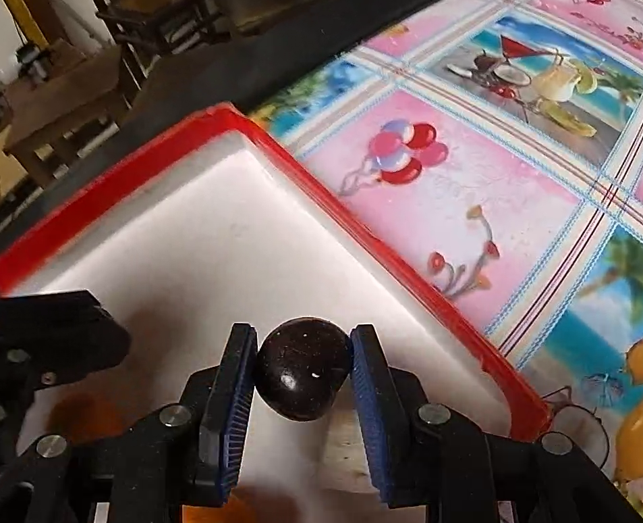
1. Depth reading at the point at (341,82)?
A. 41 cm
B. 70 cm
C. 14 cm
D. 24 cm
D.
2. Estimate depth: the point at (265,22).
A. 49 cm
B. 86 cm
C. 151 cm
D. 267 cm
B.
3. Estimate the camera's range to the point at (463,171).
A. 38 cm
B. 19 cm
B.
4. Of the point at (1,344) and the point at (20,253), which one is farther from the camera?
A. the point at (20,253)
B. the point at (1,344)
A.
